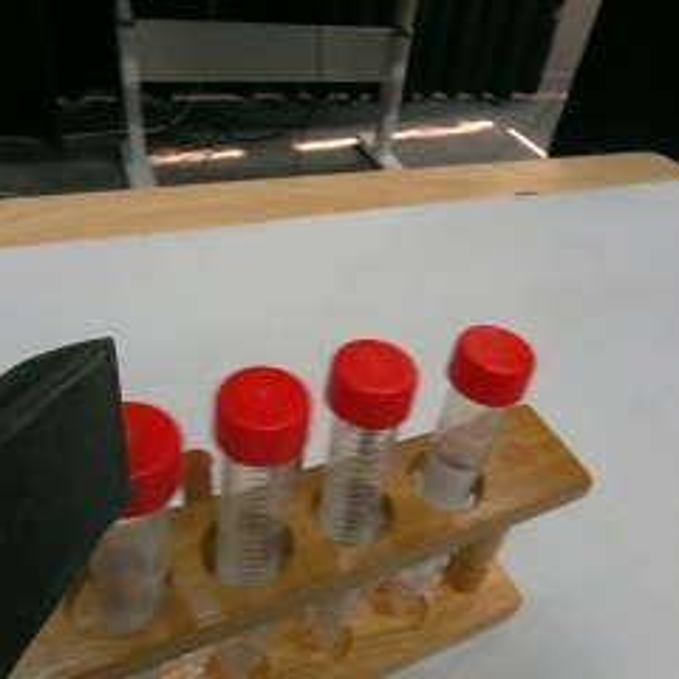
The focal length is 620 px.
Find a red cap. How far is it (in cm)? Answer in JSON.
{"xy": [261, 405], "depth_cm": 12.7}
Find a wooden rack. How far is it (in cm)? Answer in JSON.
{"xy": [536, 476], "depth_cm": 18.6}
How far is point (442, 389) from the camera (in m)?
0.332
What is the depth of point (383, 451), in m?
0.148
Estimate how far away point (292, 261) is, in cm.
40.1
